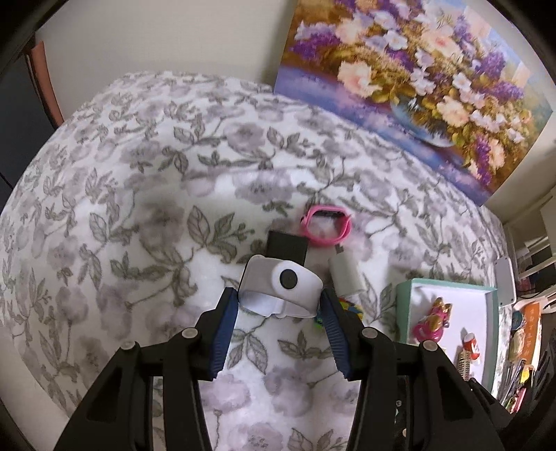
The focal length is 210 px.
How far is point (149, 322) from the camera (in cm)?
17.8
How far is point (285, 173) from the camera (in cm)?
26.5
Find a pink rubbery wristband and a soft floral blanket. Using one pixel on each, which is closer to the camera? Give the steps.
Pink rubbery wristband: pixel (344, 221), depth: about 25.2 cm
Soft floral blanket: pixel (143, 209), depth: about 22.3 cm
Comparison: 22.3 < 25.2
Closer: soft floral blanket
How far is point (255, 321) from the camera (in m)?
0.200
